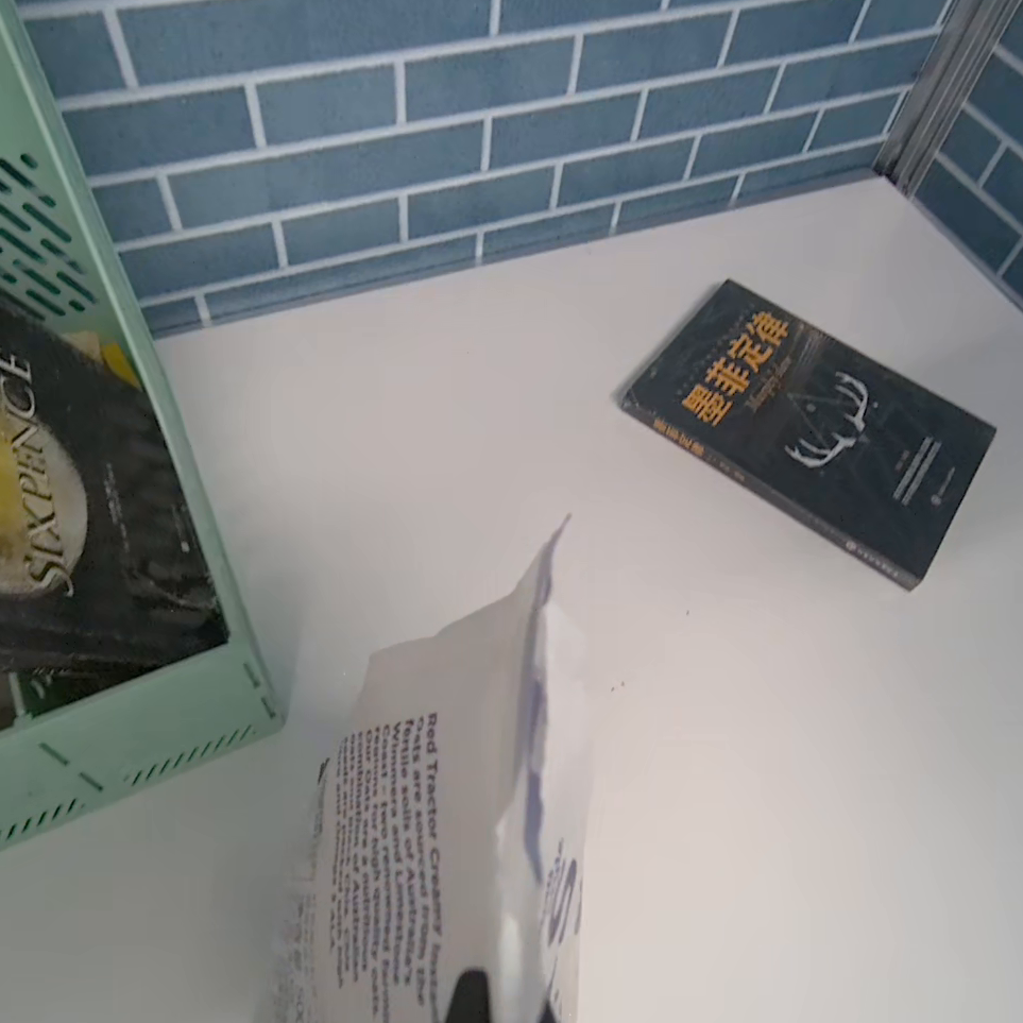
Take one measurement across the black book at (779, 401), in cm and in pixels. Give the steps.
Actual size ≈ 20.7 cm
Opposite edges: (674, 335), (955, 511)
Apparent size = √((955 - 674)² + (511 - 335)²) = 332 px
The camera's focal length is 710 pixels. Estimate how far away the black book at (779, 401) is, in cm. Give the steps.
Distance = focal length · actual size / apparent size = 710 · 20.7 / 332 = 44.3 cm
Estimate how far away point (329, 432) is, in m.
0.448
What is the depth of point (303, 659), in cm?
37.7
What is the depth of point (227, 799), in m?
0.341
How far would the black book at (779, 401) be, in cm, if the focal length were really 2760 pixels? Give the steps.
Distance = focal length · actual size / apparent size = 2760 · 20.7 / 332 = 172.1 cm
